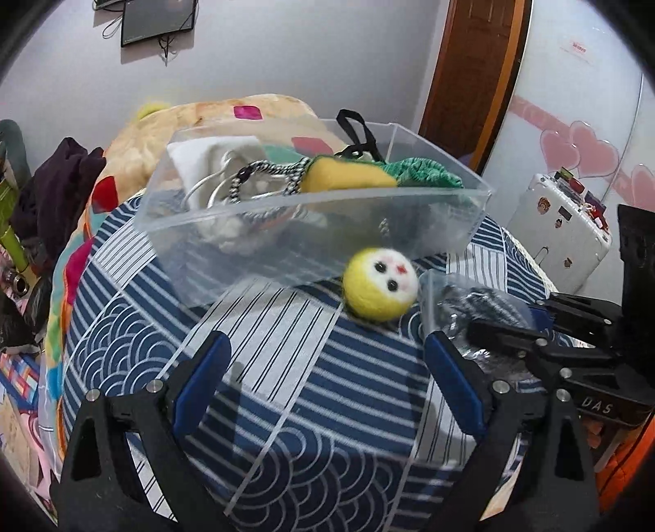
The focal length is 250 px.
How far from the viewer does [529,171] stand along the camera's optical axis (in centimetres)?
85.8

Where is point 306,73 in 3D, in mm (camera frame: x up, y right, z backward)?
(1211, -137, -1257)

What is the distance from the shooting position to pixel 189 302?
5.64 inches

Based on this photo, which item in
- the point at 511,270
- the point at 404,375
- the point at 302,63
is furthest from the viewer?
the point at 302,63

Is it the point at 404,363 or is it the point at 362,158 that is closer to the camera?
the point at 404,363

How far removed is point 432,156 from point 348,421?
9.70 inches

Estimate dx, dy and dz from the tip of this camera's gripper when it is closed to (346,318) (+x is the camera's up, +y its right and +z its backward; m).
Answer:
(0.000, 0.013, -0.030)

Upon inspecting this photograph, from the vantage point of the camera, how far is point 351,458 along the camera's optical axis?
3.95 inches

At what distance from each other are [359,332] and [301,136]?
21.2cm

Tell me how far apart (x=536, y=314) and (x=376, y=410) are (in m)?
0.129

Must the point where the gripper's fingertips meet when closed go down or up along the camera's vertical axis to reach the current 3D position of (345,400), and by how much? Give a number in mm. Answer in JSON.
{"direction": "down", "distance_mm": 39}

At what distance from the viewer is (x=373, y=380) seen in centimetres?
13.4

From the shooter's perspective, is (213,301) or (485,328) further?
(213,301)

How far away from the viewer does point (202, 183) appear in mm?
138

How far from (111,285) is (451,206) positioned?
27.0cm

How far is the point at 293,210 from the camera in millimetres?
123

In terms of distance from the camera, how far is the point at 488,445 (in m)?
0.043

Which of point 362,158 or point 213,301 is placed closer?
point 213,301

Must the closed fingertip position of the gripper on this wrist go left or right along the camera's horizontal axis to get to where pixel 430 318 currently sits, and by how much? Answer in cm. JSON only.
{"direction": "right", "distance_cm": 6.3}

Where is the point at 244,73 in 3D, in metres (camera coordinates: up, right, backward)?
(1.092, -0.476, -1.075)

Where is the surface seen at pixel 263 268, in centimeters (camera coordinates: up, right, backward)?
(-0.2, -3.9, -14.6)

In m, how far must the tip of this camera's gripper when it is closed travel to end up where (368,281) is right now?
0.036

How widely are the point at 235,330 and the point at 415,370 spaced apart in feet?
0.374

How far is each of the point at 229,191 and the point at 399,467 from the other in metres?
0.191

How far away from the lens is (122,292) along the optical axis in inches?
5.51

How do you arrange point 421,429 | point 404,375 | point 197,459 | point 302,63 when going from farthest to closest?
point 302,63, point 404,375, point 421,429, point 197,459

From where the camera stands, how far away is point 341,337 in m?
0.151
